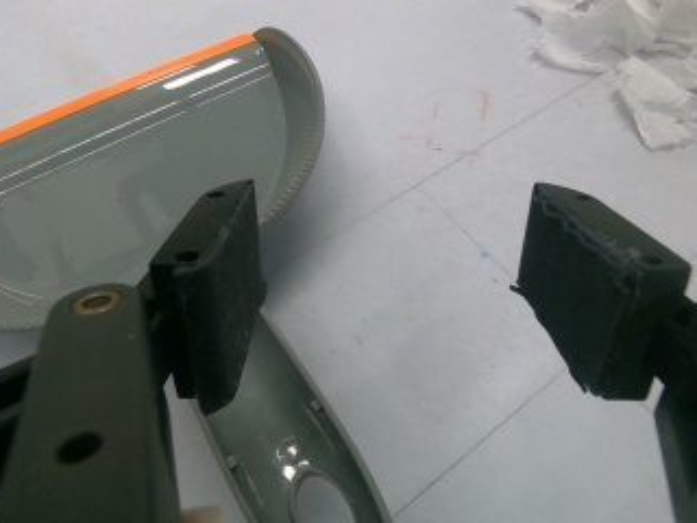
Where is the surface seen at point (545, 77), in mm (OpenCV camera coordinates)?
(98, -92, 231)

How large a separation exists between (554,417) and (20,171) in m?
0.240

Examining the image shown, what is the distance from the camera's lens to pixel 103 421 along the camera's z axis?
0.056m

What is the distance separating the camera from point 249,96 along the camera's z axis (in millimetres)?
232

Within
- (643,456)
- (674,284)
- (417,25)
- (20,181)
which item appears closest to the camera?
(674,284)

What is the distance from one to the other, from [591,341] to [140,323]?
78 mm

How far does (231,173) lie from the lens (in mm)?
209

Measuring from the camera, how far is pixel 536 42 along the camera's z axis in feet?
0.801

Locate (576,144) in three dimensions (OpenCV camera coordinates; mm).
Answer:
(103, -52, 209)

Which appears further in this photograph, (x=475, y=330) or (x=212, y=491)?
(x=475, y=330)

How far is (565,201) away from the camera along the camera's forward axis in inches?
3.84

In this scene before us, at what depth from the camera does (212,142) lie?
21.9cm

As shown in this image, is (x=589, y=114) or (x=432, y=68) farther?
(x=432, y=68)

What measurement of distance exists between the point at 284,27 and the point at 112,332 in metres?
0.241

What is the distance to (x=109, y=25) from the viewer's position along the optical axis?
273 mm

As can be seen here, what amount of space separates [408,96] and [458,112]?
26 mm

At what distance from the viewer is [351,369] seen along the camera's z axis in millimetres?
162

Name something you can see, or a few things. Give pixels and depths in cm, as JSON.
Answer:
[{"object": "dustpan handle", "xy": [284, 434], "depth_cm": 11.9}]
